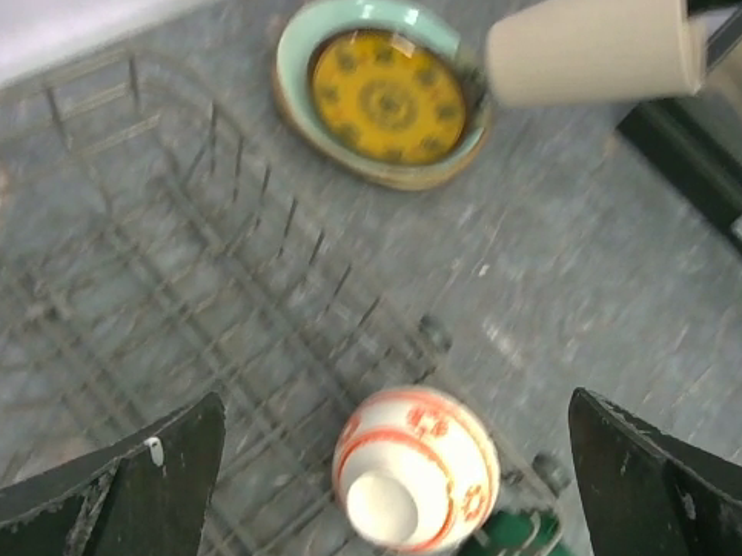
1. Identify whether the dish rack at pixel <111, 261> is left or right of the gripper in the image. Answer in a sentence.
The lateral correction needed for the dish rack at pixel <111, 261> is to the left.
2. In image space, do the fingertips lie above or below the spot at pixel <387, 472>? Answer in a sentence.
The fingertips appear above the spot at pixel <387, 472> in the shot.
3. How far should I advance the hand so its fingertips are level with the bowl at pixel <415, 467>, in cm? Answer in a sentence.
In the pointing direction, the distance still to close between the jaws and the bowl at pixel <415, 467> is 8.5 cm.
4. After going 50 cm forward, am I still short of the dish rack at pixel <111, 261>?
no
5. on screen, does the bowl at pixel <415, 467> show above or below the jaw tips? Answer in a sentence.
The bowl at pixel <415, 467> appears below the jaw tips in the picture.
